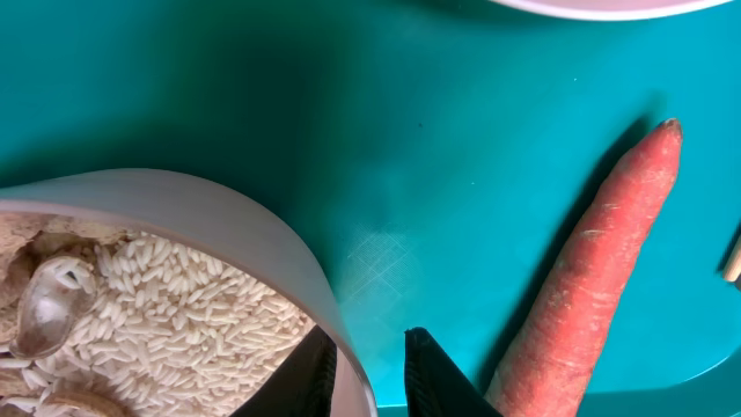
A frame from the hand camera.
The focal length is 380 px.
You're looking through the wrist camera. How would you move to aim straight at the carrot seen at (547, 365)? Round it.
6 cm to the right, 3 cm down
